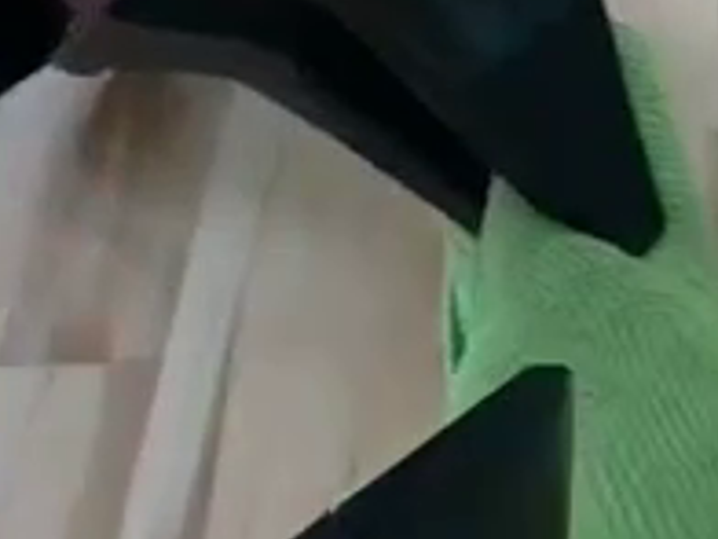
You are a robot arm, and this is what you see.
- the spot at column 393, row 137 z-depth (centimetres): 17.5
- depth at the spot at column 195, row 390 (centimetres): 19.7
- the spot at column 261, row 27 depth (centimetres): 16.8
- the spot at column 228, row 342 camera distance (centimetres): 19.9
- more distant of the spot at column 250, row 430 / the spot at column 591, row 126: spot at column 250, row 430
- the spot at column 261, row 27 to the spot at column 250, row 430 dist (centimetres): 6.2
